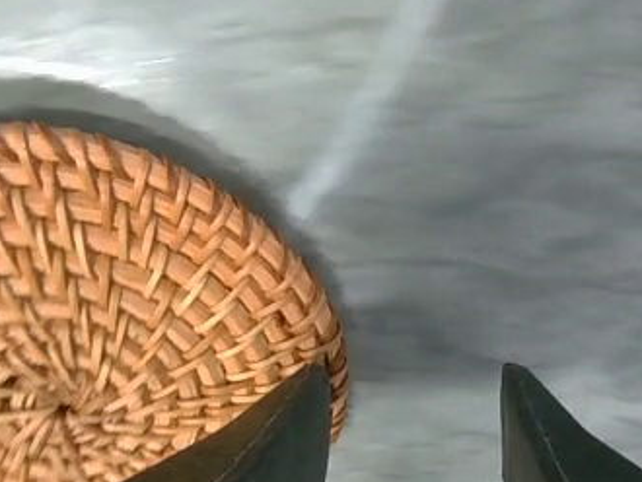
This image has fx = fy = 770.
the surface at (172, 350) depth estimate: 14.5 centimetres.
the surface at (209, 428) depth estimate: 15.1 centimetres.
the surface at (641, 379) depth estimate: 15.5 centimetres.
